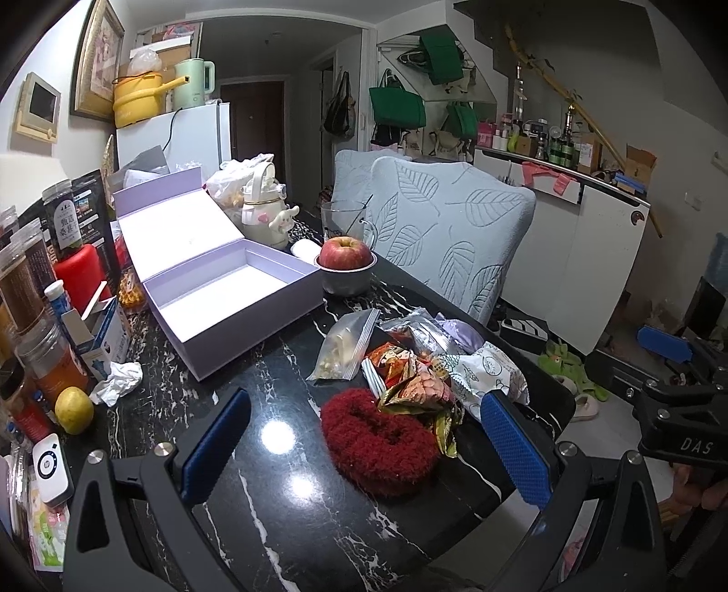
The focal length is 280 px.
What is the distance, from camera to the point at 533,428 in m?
0.07

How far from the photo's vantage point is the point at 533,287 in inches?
57.49

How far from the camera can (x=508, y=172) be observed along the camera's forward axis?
1357 millimetres

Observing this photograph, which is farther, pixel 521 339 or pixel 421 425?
pixel 521 339

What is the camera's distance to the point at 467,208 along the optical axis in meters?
0.53

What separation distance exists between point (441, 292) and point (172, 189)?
0.64m

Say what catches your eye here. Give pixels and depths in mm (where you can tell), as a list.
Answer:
- white character bottle (266, 214): 501 mm
- fuzzy red scrunchie (380, 444): 189 mm
- black marble table (255, 392): 276 mm
- open lilac box (237, 301)
- glass mug (344, 223)
- metal bowl (346, 284): 407 mm

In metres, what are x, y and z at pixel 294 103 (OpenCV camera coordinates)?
(-0.909, -2.734, 2.915)

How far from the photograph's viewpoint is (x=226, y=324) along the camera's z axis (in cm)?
28.8

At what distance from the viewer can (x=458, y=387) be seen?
0.828 feet

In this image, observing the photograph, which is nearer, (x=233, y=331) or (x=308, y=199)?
(x=233, y=331)

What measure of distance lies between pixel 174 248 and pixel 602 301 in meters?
1.78

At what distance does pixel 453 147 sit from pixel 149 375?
270.0 cm

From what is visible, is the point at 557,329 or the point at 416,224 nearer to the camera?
the point at 416,224

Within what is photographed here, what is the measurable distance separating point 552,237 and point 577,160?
48.7 centimetres

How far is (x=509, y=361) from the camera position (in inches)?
10.30

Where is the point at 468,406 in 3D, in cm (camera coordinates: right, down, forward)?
(10.1, 9.4, 24.3)

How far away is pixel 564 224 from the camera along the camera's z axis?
116.2cm
